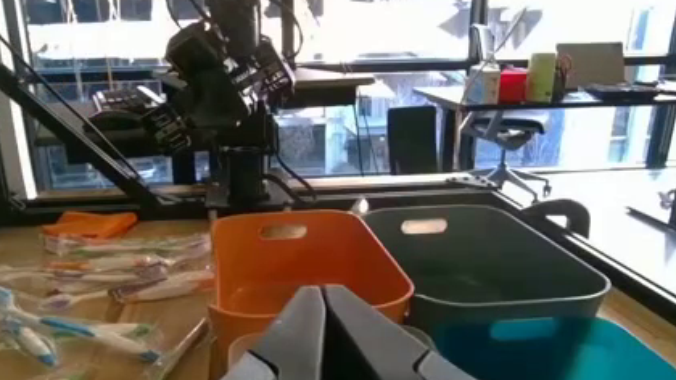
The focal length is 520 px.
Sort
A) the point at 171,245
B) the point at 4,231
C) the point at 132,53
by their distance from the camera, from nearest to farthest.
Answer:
the point at 171,245
the point at 4,231
the point at 132,53

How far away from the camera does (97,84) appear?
3.438 m

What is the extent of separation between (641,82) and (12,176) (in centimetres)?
286.9

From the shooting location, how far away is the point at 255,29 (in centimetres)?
62.1

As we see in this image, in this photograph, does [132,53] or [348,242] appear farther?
[132,53]

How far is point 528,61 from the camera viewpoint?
8.168 ft

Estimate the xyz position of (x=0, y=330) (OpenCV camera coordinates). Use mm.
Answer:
(-293, 122, 418)

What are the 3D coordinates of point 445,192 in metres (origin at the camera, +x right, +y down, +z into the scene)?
(0.161, 0.005, 0.827)

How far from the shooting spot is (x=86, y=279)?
523mm

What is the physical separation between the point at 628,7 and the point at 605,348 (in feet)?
13.789

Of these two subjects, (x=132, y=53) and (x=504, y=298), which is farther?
(x=132, y=53)

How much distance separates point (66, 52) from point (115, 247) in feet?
10.901

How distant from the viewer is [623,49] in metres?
2.633

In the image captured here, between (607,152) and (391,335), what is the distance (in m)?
4.281

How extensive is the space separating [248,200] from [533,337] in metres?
0.477

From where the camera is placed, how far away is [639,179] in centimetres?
389.7

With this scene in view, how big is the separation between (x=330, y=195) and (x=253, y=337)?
0.502 meters

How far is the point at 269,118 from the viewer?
71.3 cm

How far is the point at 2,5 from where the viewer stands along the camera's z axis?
3.212 metres

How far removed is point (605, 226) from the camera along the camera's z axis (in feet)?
10.513

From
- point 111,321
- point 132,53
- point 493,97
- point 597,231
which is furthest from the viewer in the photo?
point 132,53

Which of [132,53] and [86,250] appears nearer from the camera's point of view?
[86,250]

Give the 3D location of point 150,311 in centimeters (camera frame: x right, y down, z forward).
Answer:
(-18.0, 11.7, 48.1)
